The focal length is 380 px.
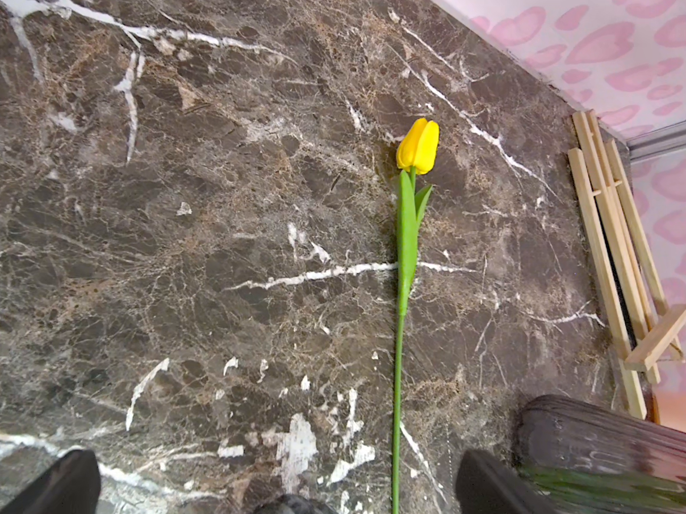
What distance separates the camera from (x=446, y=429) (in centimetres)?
37.0

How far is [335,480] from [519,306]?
0.291 m

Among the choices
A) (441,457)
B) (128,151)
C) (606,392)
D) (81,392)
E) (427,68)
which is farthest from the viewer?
(606,392)

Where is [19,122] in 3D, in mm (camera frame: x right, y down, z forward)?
(-179, -70, 184)

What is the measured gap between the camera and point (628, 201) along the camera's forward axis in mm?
679

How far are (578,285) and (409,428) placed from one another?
0.354 metres

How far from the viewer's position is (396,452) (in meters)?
0.327

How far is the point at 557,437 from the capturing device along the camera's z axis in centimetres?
40.8

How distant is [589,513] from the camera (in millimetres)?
398

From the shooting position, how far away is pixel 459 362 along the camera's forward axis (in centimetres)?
39.4

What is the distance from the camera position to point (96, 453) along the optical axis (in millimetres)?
190

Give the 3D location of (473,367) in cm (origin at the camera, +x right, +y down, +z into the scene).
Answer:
(12.4, 10.2, 40.7)

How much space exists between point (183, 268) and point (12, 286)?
92 millimetres

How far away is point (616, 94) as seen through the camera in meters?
0.675

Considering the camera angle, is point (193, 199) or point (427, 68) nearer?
point (193, 199)

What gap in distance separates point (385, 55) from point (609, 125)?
0.556 m

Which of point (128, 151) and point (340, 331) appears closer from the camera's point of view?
point (128, 151)

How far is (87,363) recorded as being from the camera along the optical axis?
0.631 ft

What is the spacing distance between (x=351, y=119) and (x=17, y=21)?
0.813 ft

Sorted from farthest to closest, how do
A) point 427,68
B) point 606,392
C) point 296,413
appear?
1. point 606,392
2. point 427,68
3. point 296,413

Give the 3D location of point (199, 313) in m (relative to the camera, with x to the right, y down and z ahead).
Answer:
(-0.094, 0.035, 0.236)

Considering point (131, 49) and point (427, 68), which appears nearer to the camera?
point (131, 49)

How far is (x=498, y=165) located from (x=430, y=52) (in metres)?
0.147
